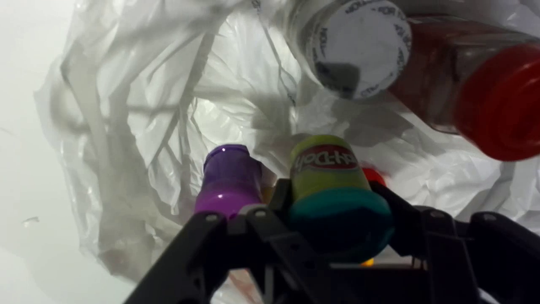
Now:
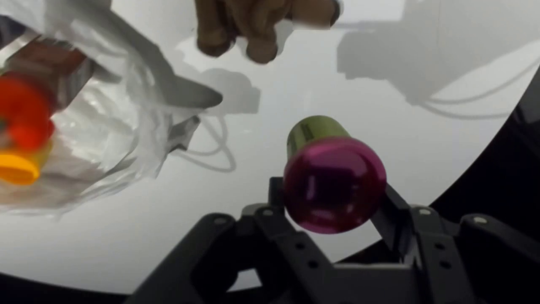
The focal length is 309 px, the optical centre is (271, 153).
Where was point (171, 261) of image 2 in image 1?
on the gripper
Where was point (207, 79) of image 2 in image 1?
out of view
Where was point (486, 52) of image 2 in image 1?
out of view
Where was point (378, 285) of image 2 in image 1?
on the gripper
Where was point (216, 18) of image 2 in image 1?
out of view
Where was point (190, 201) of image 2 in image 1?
hidden
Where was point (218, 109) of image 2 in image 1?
out of view
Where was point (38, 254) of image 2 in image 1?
out of view
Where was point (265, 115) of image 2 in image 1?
out of view
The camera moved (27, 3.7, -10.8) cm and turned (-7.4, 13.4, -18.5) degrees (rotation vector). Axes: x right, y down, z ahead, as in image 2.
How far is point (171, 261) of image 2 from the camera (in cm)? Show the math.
Match in image 1: it moves with the camera, so can't triangulate
Depth by eye ≈ 9.5 cm
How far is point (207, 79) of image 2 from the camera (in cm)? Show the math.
Match in image 1: out of view, so can't triangulate
Depth by eye ≈ 36.0 cm
